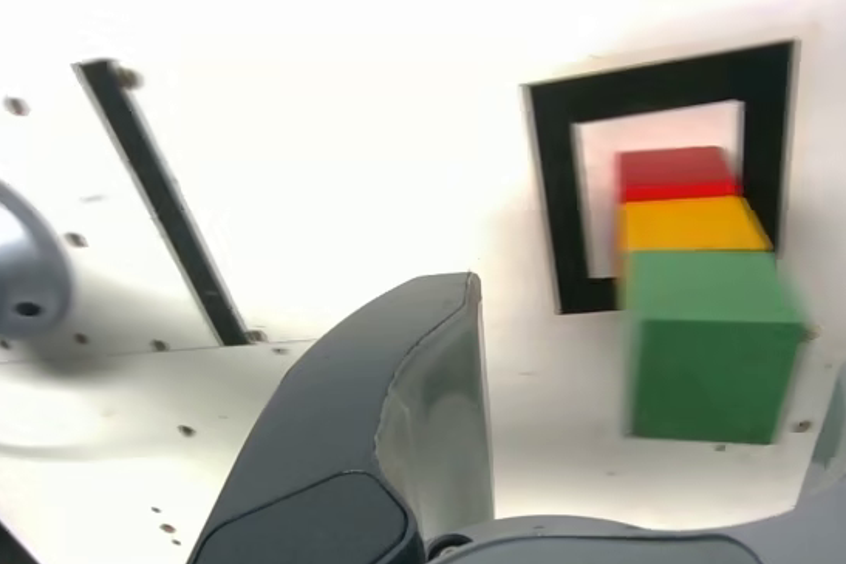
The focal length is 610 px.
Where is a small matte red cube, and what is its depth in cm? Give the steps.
Pixel: (668, 172)
Endpoints: (617, 177), (730, 170)
Size in pixels = √((730 - 617)² + (177 - 170)²) = 113 px
Physical size ≈ 3.9 cm
Depth = focal length × physical size / size in pixels = 610 × 3.9 / 113 = 21.1 cm
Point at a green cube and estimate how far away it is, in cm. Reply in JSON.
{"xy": [716, 325], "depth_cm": 14.5}
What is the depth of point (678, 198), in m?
0.207
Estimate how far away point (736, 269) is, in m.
0.164
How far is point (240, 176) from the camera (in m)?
0.277
